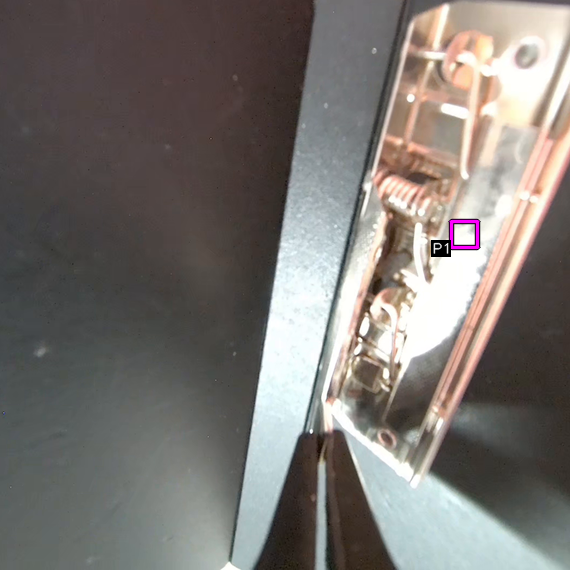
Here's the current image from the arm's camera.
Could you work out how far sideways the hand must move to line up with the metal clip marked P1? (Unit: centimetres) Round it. Something like 3 centimeters to the right.
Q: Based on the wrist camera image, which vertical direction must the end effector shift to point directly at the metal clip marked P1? Needs to go up.
